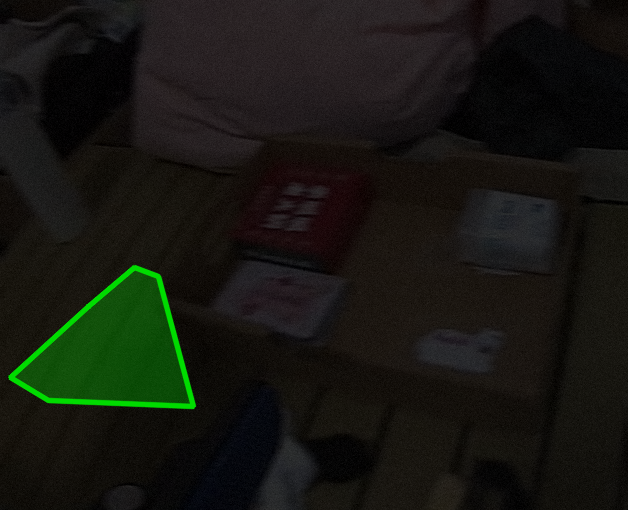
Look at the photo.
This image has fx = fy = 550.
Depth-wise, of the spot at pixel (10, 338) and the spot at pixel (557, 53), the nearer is the spot at pixel (557, 53).
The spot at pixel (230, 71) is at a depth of 52.3 centimeters.
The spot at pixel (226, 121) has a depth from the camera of 57.0 centimeters.
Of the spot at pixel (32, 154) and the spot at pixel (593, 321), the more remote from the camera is the spot at pixel (32, 154).
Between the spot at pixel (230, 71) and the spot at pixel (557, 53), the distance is 31.4 centimeters.
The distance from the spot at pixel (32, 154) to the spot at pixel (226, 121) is 23.3 centimeters.
